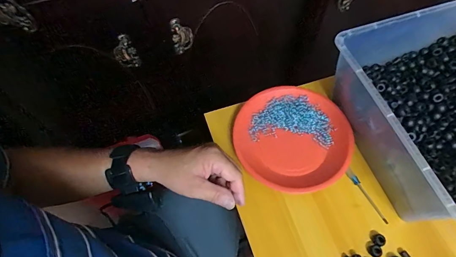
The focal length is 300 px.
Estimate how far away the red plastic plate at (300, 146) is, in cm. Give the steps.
Edges: (232, 139), (354, 139)
Real span: about 21.6 cm
Apparent span = 354 - 232 = 122 px
Distance = focal length * real span / apparent span = 300 * 21.6 / 122 = 53.1 cm
